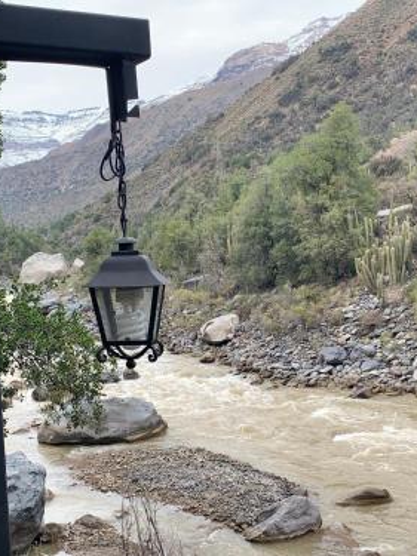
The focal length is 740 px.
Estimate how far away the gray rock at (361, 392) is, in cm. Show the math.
Endpoints: (349, 393), (371, 393)
True span ≈ 34.3 cm
Apparent span = 371 − 349 = 22 px
Distance = focal length × true span ÷ apparent span = 740 × 34.3 ÷ 22 = 1153.7 cm
